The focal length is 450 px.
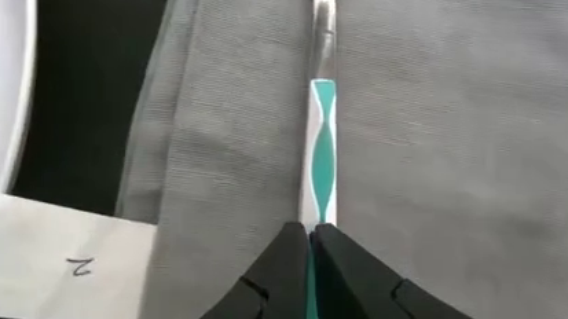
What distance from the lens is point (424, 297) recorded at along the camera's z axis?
6.8 cm

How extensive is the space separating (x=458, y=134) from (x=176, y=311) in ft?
0.284

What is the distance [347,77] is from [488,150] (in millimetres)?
43

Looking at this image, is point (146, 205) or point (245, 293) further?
point (146, 205)

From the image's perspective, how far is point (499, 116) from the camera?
123 millimetres

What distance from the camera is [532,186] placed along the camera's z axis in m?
0.122

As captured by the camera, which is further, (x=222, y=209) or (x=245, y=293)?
(x=222, y=209)

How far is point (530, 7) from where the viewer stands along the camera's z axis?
0.413ft

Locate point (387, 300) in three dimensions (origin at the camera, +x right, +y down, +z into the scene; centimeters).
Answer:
(1.5, 2.1, 6.7)

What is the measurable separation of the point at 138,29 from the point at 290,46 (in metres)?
0.044

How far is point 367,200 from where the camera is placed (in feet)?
0.388

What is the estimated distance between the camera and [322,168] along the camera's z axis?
0.361ft

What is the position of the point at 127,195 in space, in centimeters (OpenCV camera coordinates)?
(-4.2, 1.0, 11.8)

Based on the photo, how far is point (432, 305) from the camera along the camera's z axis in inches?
2.59

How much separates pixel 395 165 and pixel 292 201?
30mm

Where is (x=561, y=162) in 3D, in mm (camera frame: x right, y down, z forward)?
(76, 1, 123)

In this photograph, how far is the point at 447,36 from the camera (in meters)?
0.124

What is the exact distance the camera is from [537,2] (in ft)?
0.413

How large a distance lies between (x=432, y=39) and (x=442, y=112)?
0.020 meters

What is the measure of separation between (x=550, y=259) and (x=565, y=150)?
30 millimetres
